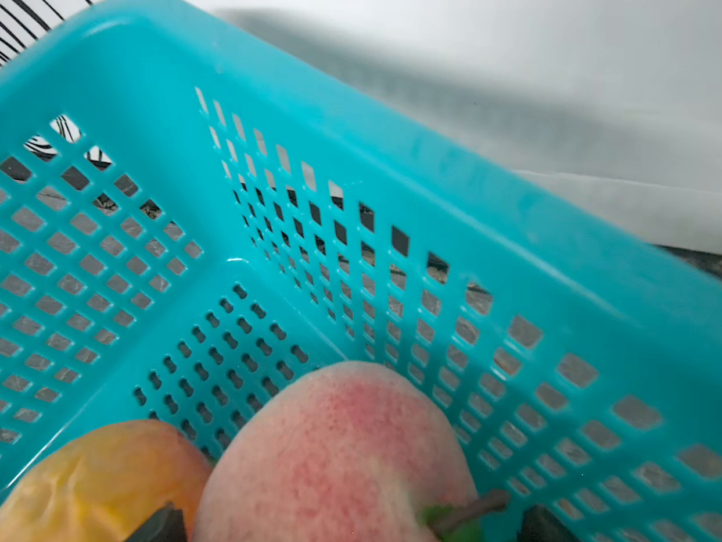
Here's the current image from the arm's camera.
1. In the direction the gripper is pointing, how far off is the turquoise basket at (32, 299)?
6.6 cm more.
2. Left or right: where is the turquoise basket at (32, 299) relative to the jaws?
Going by the photo, left.
